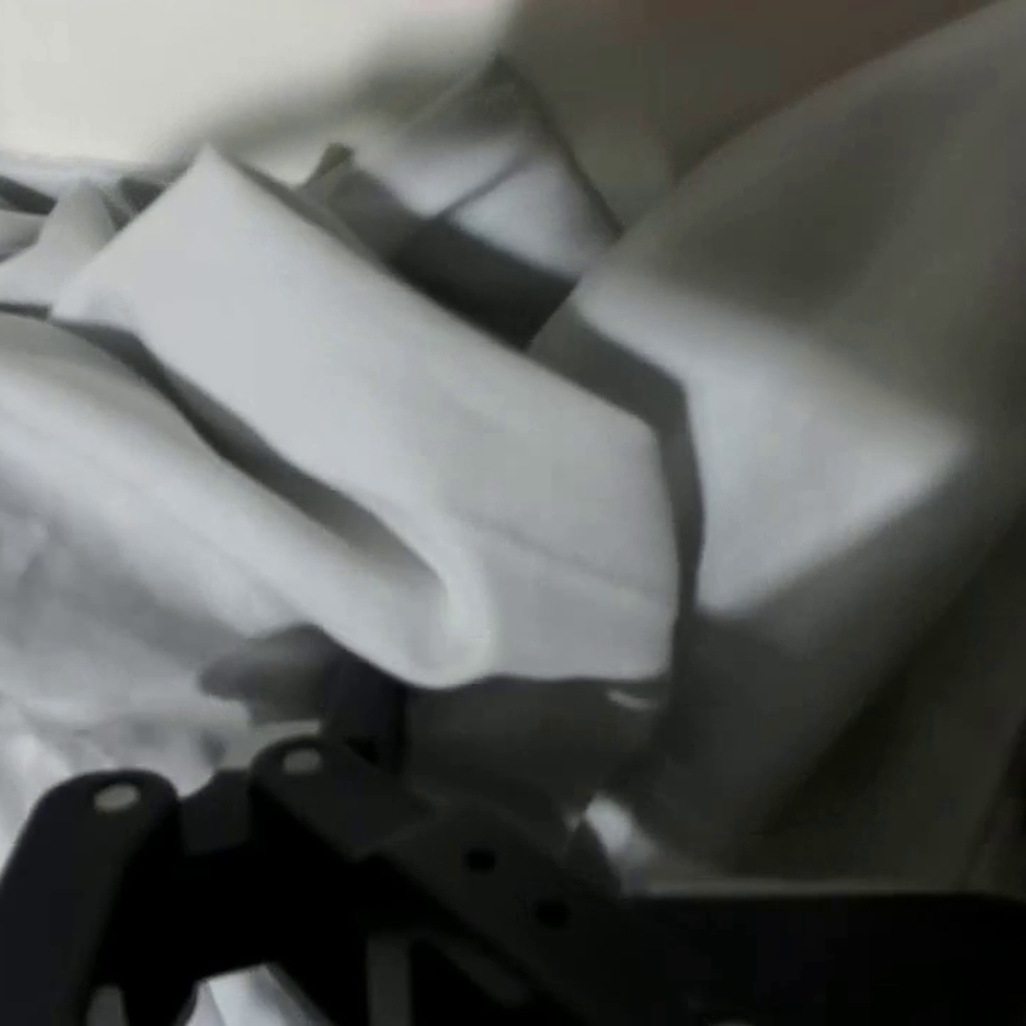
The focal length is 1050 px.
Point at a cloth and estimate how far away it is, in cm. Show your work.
Location: (61, 436)
Opposite edges: (464, 87), (541, 830)
Span in the image = sqrt((541 - 464)^2 + (830 - 87)^2) = 747 px
True span ≈ 9.5 cm
Depth = focal length * true span / span in the image = 1050 * 9.5 / 747 = 13.4 cm
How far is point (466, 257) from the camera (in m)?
0.144
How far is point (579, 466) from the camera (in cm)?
12.0
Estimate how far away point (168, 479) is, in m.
0.129
